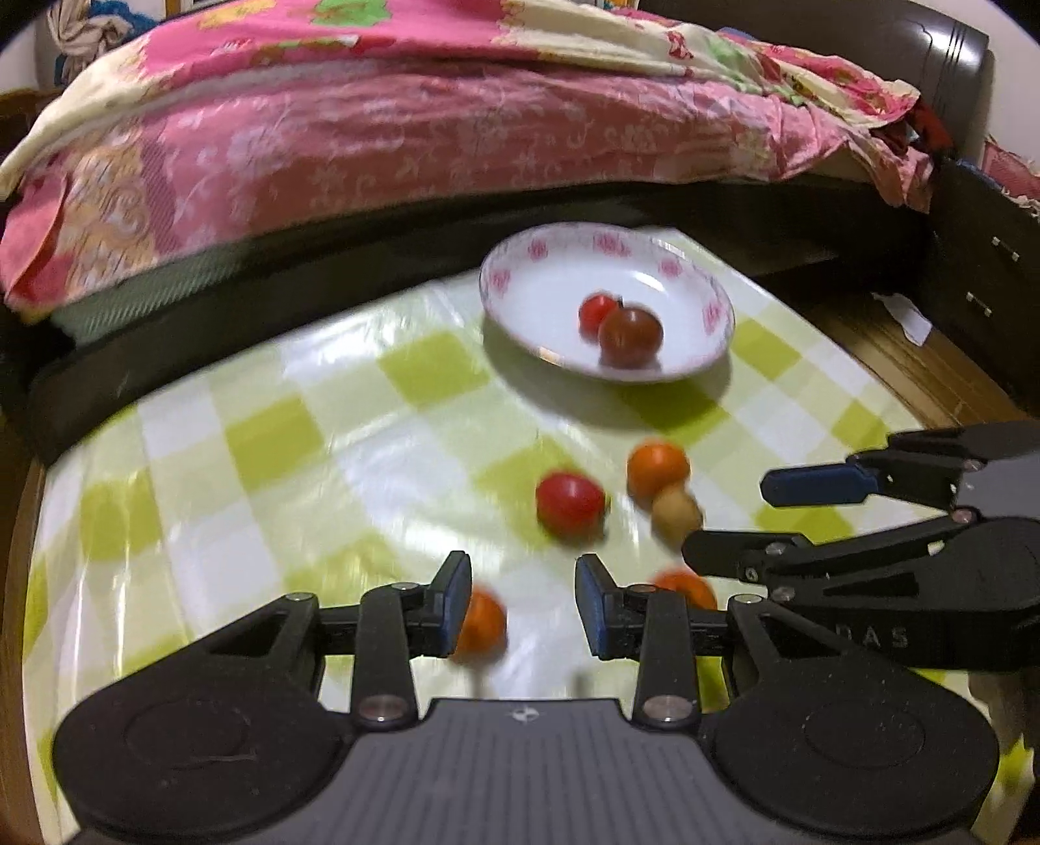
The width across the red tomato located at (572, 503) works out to 34 mm.
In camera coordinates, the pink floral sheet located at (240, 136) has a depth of 222 mm.
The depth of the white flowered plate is 356 mm.
